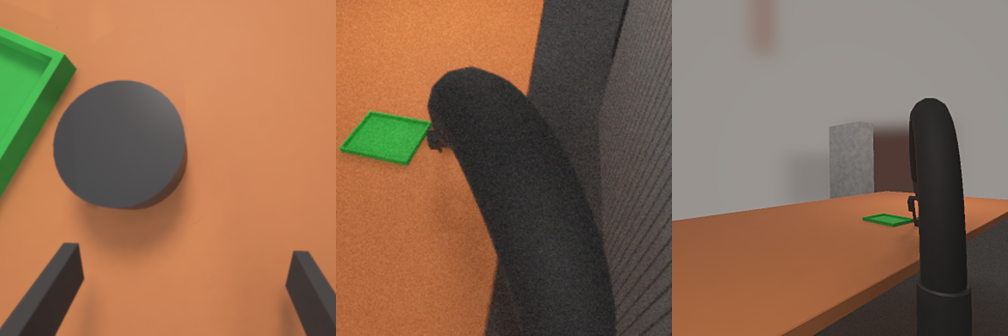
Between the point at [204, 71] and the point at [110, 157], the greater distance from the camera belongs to the point at [204, 71].
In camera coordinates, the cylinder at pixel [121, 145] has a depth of 107 mm.
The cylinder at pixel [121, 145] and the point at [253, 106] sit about 74 mm from each other.
